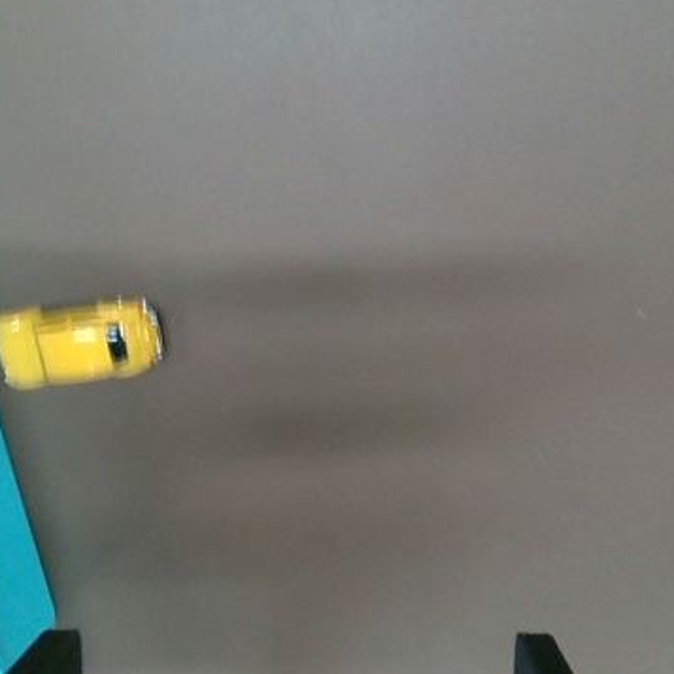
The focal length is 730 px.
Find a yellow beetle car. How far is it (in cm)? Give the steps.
Pixel: (101, 340)
Edges: (74, 307), (83, 380)
Apparent span = √((83 - 74)² + (380 - 307)²) = 74 px
Real span ≈ 4.8 cm
Distance = focal length · real span / apparent span = 730 · 4.8 / 74 = 47.4 cm
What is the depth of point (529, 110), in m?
0.446
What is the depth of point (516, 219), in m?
0.468
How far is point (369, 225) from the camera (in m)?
0.469
